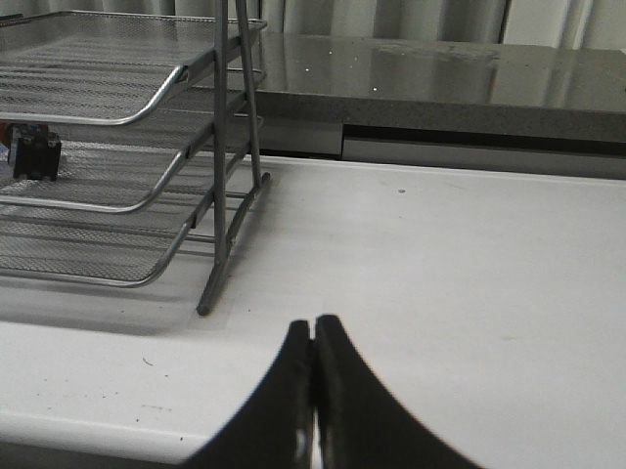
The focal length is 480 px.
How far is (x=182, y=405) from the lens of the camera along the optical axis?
31.3 cm

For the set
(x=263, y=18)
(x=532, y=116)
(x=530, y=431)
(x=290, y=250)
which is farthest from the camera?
(x=263, y=18)

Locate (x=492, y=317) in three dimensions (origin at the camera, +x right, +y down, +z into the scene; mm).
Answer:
(151, 78, 400)

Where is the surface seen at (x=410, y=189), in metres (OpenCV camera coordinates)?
(0.128, -0.043, 0.613)

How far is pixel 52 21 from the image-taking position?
55.9cm

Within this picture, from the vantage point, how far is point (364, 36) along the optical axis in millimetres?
1153

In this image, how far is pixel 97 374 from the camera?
0.331m

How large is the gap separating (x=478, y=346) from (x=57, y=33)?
557mm

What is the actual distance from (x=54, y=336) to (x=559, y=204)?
1.814 ft

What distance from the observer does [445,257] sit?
1.568 feet

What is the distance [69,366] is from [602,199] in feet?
1.988

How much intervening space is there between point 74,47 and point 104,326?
33.3 cm

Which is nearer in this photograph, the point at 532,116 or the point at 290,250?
the point at 290,250

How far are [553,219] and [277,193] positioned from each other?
1.055 feet

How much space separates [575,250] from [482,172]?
7.85 inches

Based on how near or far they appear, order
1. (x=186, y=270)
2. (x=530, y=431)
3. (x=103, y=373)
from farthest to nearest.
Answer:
1. (x=186, y=270)
2. (x=103, y=373)
3. (x=530, y=431)

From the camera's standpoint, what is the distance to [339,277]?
1.445 feet

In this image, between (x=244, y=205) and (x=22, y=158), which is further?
(x=244, y=205)

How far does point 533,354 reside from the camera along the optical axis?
1.192ft

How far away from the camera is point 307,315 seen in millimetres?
394

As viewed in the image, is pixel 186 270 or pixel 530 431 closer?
pixel 530 431

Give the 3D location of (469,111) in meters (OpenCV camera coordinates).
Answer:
(0.206, -0.144, 0.627)

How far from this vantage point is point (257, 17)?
46.03 inches
